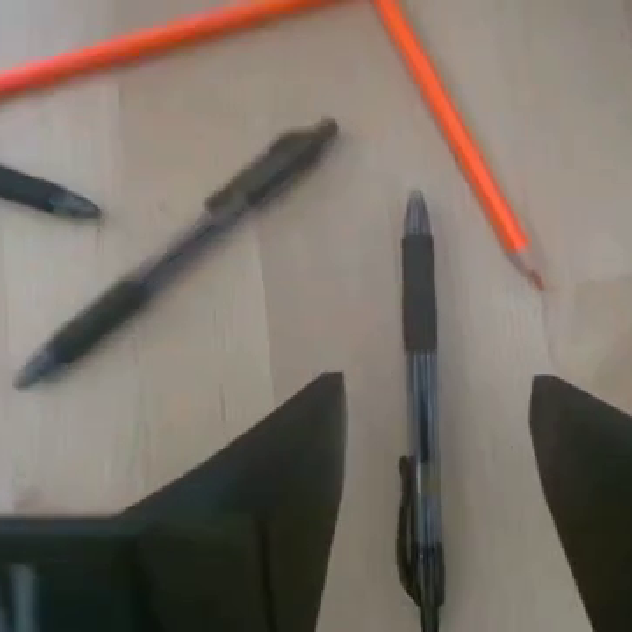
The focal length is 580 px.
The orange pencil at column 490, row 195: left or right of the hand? right
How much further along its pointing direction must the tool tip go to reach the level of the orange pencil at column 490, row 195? approx. 9.9 cm
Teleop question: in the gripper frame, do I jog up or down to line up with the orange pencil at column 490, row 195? up
